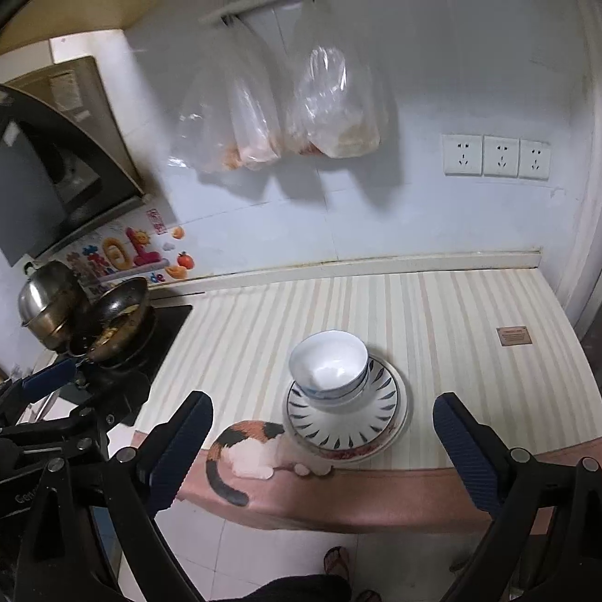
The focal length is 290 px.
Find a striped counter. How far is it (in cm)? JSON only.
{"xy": [462, 324], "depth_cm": 54.1}
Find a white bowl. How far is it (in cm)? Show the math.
Pixel: (328, 365)
Edge pixels: (298, 385), (362, 342)
Size in the image = √((362 - 298)² + (385 - 342)²) = 77 px
Physical size ≈ 11.2 cm
Depth = focal length · physical size / size in the image = 290 · 11.2 / 77 = 42.2 cm
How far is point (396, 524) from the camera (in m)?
0.326
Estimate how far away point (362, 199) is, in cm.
58.0
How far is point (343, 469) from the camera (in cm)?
39.8
